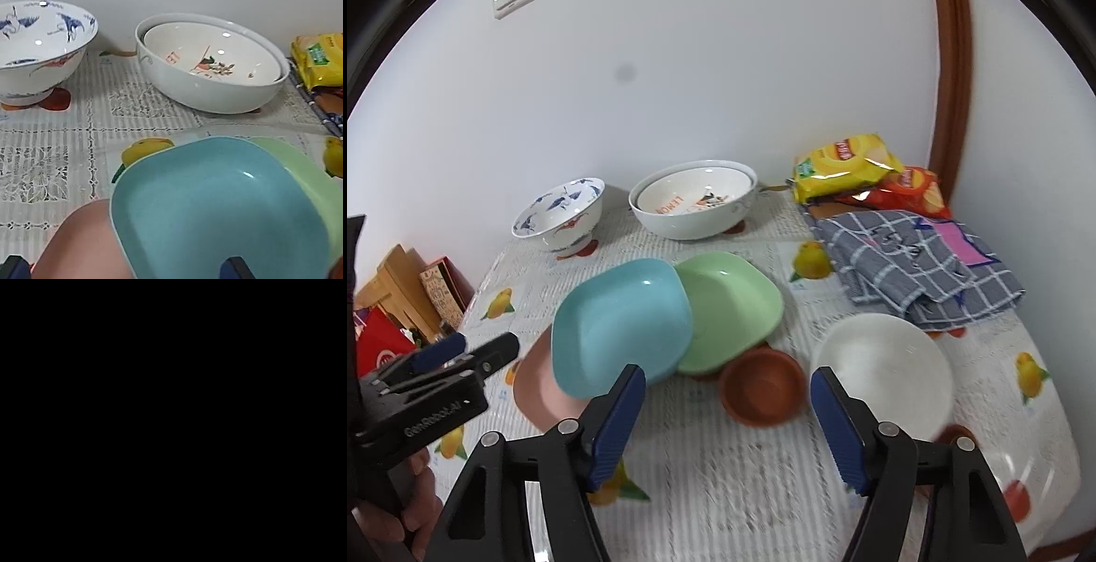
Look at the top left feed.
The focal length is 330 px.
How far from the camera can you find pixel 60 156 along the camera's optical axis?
303 millimetres

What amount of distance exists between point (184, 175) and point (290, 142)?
19.2cm

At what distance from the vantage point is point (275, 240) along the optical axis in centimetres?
22.2

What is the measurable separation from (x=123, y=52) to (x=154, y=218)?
0.315 m

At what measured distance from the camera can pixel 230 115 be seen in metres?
0.400

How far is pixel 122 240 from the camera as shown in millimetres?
194

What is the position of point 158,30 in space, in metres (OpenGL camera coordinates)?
(-0.015, 0.149, -0.432)

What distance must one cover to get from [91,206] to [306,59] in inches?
15.68

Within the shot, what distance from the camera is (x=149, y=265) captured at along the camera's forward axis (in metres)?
0.201

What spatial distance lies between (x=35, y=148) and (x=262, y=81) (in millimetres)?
295

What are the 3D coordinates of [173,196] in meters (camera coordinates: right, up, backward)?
(0.002, -0.041, -0.240)

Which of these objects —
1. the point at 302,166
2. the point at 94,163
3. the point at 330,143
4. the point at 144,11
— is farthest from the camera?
the point at 144,11

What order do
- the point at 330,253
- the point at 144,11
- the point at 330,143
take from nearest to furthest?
the point at 330,253 → the point at 330,143 → the point at 144,11

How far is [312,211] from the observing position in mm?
222

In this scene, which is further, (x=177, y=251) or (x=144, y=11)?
(x=144, y=11)

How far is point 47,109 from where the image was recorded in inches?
13.82

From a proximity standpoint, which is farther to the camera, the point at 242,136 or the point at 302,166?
the point at 242,136

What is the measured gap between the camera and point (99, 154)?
310mm

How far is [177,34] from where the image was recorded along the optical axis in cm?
45.5

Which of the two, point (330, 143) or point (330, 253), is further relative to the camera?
point (330, 143)

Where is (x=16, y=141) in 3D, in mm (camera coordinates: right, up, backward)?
(-156, 1, -306)

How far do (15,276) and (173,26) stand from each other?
41.8 centimetres

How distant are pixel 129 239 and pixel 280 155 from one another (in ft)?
0.663
